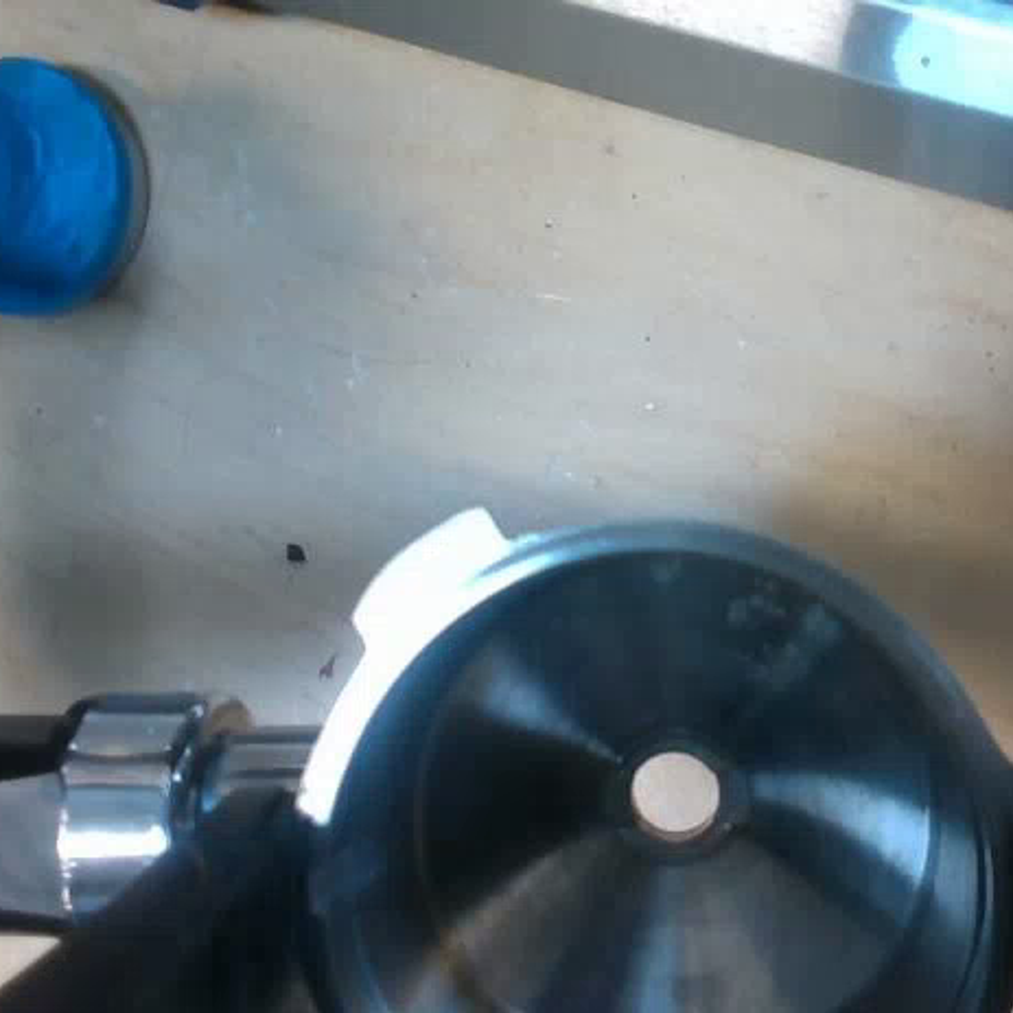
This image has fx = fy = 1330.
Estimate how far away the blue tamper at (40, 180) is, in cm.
25.8
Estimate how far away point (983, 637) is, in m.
0.241
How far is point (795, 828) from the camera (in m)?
0.135
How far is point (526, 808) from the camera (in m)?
0.132
